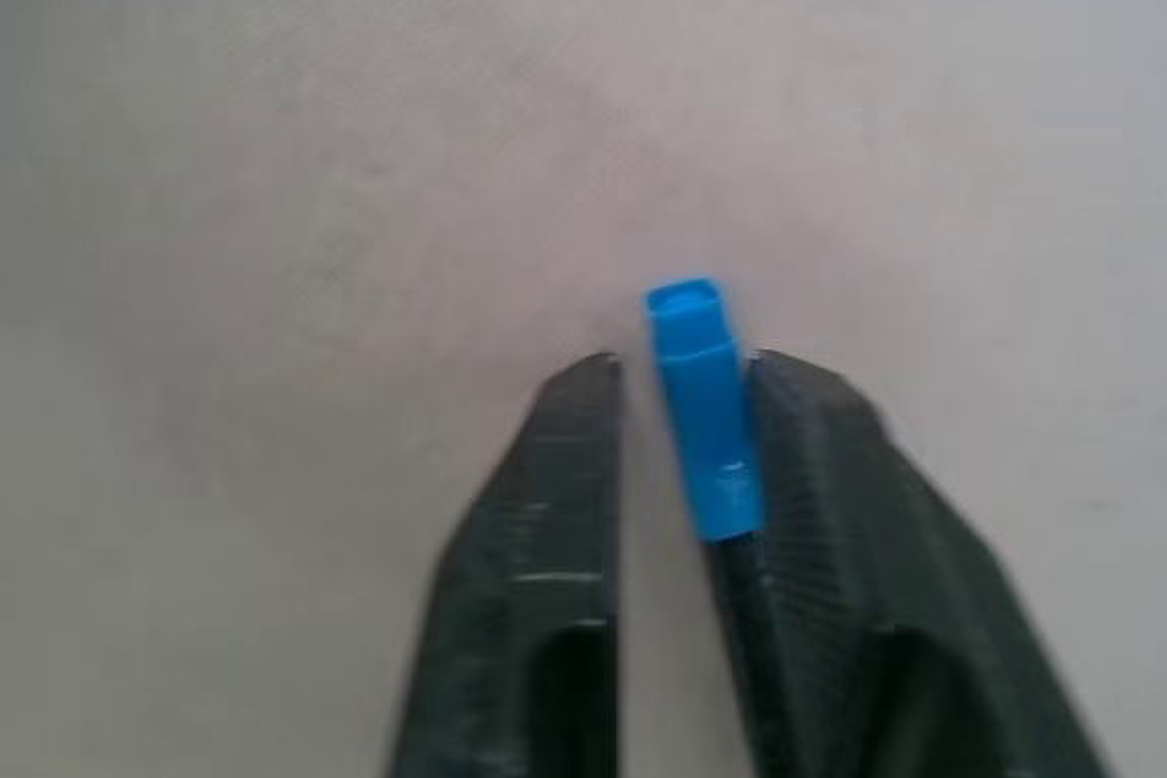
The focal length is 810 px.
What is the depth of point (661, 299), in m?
0.10
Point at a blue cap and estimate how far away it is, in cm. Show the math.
Pixel: (698, 364)
Endpoints: (680, 283), (737, 535)
Size in the image = √((737 − 680)² + (535 − 283)²) = 258 px
Physical size ≈ 3.5 cm
Depth = focal length × physical size / size in the image = 810 × 3.5 / 258 = 11.0 cm
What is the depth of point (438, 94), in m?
0.09
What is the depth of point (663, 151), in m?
0.10
